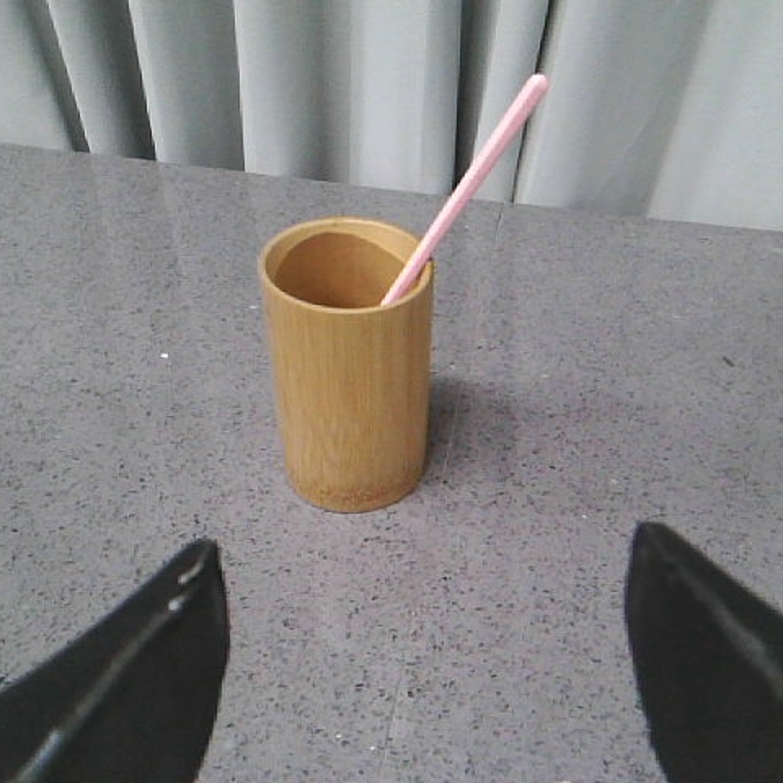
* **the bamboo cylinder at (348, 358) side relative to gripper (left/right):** Left
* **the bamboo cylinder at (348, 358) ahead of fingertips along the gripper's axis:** 23 cm
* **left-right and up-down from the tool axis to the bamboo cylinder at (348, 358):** Left: 4 cm; down: 4 cm
